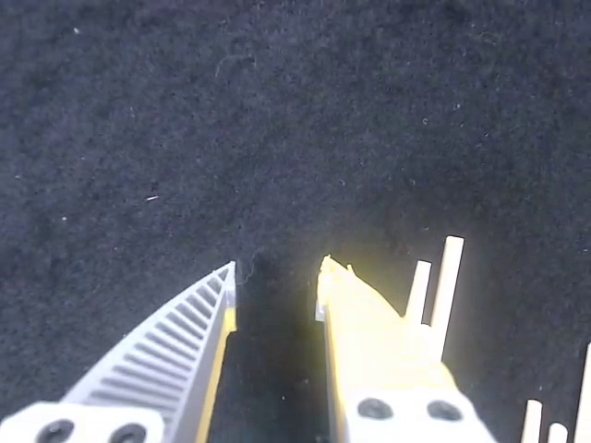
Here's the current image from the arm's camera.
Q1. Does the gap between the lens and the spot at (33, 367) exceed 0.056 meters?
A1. Yes.

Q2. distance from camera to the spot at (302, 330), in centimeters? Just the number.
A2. 14.0

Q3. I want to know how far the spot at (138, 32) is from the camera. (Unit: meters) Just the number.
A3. 0.128

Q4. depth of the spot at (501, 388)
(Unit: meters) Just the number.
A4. 0.154

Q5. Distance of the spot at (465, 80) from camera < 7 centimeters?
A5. No.

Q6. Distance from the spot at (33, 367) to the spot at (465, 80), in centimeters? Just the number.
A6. 16.8

